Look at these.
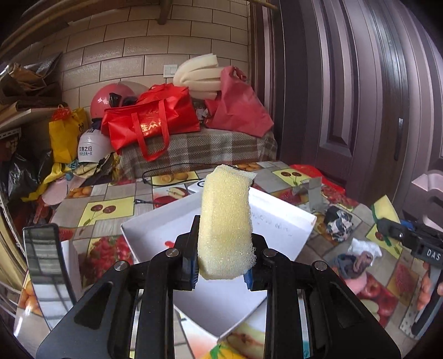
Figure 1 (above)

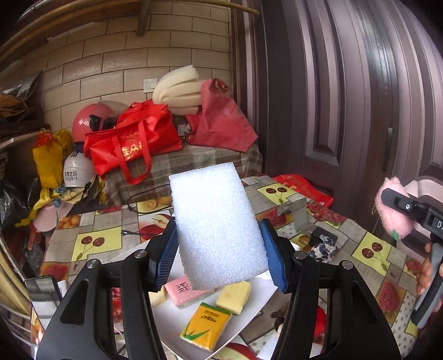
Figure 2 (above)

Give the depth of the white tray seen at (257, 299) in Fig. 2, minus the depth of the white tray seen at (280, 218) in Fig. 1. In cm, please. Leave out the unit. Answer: -12.7
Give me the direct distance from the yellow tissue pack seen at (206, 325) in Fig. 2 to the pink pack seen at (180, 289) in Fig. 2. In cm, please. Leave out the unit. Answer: 7.7
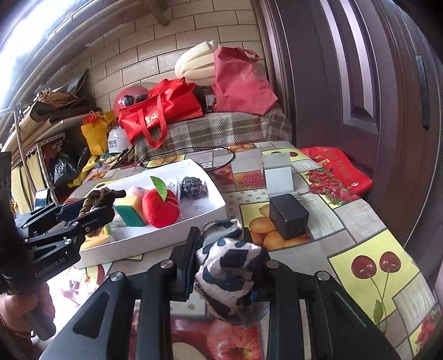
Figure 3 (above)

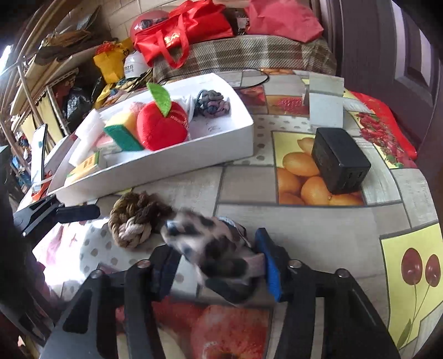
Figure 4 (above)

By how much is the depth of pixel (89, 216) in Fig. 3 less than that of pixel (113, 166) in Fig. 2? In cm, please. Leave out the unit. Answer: 42.6
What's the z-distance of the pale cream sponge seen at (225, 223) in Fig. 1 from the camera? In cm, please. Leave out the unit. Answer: 8.2
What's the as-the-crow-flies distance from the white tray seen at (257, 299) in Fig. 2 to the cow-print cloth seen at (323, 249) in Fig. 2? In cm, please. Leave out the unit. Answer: 17.0
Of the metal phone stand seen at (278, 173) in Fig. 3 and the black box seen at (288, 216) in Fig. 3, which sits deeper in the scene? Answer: metal phone stand
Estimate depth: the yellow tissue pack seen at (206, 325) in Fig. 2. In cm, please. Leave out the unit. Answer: 17.5
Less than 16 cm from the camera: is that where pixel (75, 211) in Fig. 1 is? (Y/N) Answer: N
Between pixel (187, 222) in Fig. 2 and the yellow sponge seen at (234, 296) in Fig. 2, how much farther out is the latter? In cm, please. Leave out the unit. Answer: 12.0
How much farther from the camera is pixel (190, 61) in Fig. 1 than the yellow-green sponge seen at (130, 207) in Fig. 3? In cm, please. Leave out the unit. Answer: 37.2
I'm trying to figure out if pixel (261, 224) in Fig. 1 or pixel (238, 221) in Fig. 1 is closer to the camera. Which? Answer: pixel (238, 221) in Fig. 1
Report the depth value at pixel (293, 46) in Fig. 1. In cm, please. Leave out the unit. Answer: 63.1
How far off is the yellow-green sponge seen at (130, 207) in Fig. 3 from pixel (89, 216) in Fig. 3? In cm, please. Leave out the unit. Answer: 12.9
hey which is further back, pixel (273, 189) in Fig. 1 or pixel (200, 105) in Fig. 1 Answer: pixel (200, 105) in Fig. 1
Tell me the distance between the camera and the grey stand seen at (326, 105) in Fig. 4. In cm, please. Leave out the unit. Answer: 18.9
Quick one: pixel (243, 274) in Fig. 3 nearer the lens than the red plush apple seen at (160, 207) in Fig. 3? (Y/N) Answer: Y
